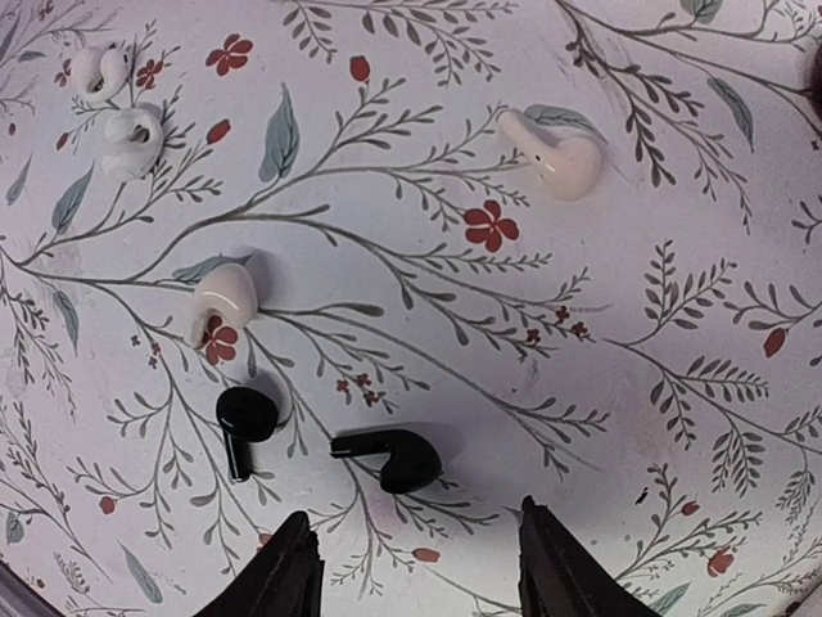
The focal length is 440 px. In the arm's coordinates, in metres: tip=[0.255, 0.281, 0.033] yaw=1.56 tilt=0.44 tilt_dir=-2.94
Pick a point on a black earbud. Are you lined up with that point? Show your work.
Black earbud: pixel (412, 468)
Spot straight below the gripper: (427, 486)
Gap right in the picture ~ -0.003 m
Gap up in the picture ~ 0.010 m
Picture right, in the arm's axes = (cos(yaw), sin(yaw)) = (cos(1.56), sin(1.56)) = (0.011, 1.000)
Picture up, in the arm's axes = (-sin(yaw), cos(yaw)) = (-1.000, 0.011)
Move = gap right * picture right + gap up * picture up = -0.003 * (0.011, 1.000) + 0.010 * (-1.000, 0.011) = (-0.010, -0.003) m
Goal = tip + move = (0.255, 0.281) + (-0.010, -0.003) = (0.245, 0.278) m
Distance to move = sqrt((-0.010)**2 + (-0.003)**2) = 0.010 m
Lined up (within 0.02 m)? 0.010 < 0.02, so yes
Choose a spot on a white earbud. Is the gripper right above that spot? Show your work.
White earbud: pixel (226, 295)
Spot straight below the gripper: (427, 486)
Gap right in the picture ~ -0.053 m
Gap up in the picture ~ 0.056 m
Picture right, in the arm's axes = (cos(yaw), sin(yaw)) = (cos(1.56), sin(1.56)) = (0.011, 1.000)
Picture up, in the arm's axes = (-sin(yaw), cos(yaw)) = (-1.000, 0.011)
Move = gap right * picture right + gap up * picture up = -0.053 * (0.011, 1.000) + 0.056 * (-1.000, 0.011) = (-0.057, -0.052) m
Goal = tip + move = (0.255, 0.281) + (-0.057, -0.052) = (0.198, 0.229) m
Distance to move = sqrt((-0.057)**2 + (-0.052)**2) = 0.077 m
Lined up (within 0.02 m)? 0.077 >= 0.02, so no
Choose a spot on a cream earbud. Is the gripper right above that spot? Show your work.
Cream earbud: pixel (100, 70)
Spot straight below the gripper: (427, 486)
Gap right in the picture ~ -0.117 m
Gap up in the picture ~ 0.143 m
Picture right, in the arm's axes = (cos(yaw), sin(yaw)) = (cos(1.56), sin(1.56)) = (0.011, 1.000)
Picture up, in the arm's axes = (-sin(yaw), cos(yaw)) = (-1.000, 0.011)
Move = gap right * picture right + gap up * picture up = -0.117 * (0.011, 1.000) + 0.143 * (-1.000, 0.011) = (-0.144, -0.115) m
Goal = tip + move = (0.255, 0.281) + (-0.144, -0.115) = (0.111, 0.166) m
Distance to move = sqrt((-0.144)**2 + (-0.115)**2) = 0.184 m
Lined up (within 0.02 m)? 0.184 >= 0.02, so no
